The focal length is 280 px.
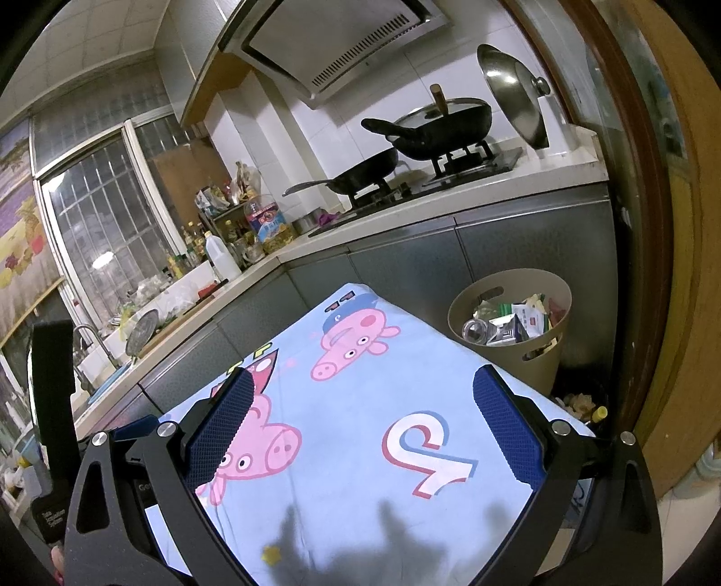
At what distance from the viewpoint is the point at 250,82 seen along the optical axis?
1157mm

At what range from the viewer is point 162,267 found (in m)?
1.353

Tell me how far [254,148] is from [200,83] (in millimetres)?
527

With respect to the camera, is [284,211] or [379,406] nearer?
[379,406]

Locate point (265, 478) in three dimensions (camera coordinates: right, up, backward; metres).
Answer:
(-0.126, -0.242, -0.292)

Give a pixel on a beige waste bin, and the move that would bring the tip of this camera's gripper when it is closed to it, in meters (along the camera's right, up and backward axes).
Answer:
(469, 307), offset (0.204, 0.013, -0.372)

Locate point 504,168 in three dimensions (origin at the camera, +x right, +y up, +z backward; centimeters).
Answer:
(32.0, 28.3, -51.6)

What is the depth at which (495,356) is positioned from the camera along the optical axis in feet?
1.125

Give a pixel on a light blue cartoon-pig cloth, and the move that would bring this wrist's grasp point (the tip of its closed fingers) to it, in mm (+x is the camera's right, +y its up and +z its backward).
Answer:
[361,428], offset (-1, -127, -183)

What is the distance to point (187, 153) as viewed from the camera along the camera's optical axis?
1393 millimetres

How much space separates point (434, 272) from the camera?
723mm

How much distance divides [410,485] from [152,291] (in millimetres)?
1517

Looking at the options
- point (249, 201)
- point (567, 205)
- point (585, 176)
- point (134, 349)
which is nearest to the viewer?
point (585, 176)

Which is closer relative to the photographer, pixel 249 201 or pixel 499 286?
pixel 499 286

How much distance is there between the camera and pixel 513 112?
44.0 cm

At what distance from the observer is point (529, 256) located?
0.528m

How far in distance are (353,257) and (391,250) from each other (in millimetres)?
154

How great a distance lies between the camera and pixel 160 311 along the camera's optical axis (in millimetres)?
1131

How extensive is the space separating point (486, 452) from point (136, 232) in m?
1.928
